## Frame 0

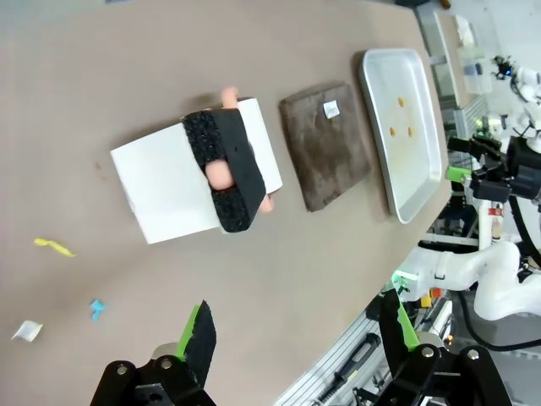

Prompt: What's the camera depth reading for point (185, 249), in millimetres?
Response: approx. 329 millimetres

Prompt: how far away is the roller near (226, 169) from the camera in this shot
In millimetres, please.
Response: approx. 188 millimetres

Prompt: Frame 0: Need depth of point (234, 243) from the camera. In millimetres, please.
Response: approx. 369 millimetres

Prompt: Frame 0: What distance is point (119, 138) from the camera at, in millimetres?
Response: approx. 274 millimetres

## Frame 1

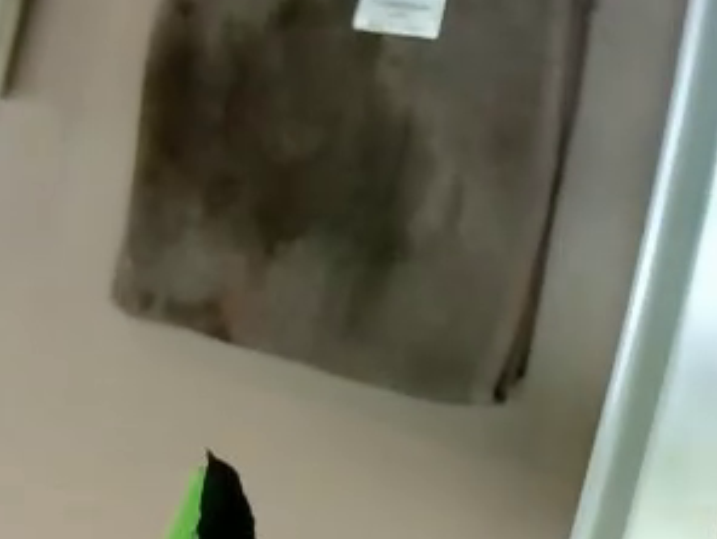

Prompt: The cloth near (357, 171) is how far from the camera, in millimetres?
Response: approx. 306 millimetres

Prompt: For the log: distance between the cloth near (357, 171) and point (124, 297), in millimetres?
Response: approx. 109 millimetres

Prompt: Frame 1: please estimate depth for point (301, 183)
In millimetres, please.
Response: approx. 314 millimetres

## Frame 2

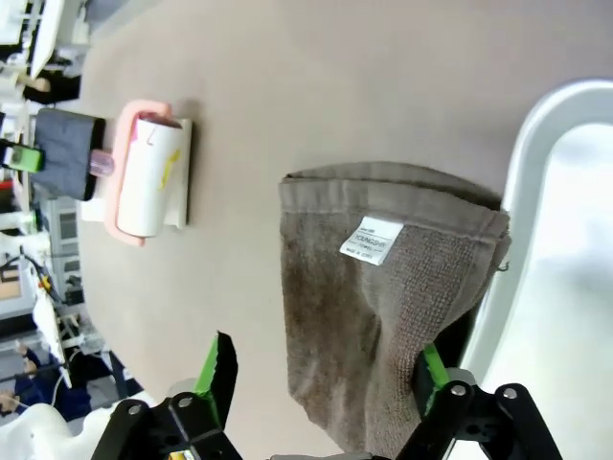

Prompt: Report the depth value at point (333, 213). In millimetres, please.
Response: approx. 205 millimetres

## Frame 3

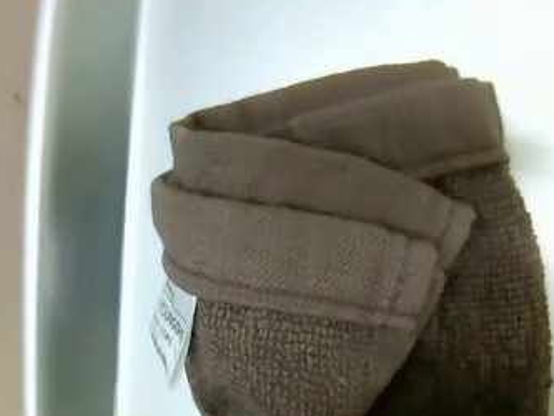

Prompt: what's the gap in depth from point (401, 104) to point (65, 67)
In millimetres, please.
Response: approx. 22 millimetres

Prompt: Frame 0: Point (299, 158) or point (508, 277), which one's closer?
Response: point (299, 158)

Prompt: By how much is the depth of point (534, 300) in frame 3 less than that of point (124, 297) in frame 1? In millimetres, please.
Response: 211 millimetres

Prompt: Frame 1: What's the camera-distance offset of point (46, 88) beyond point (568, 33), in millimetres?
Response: approx. 89 millimetres

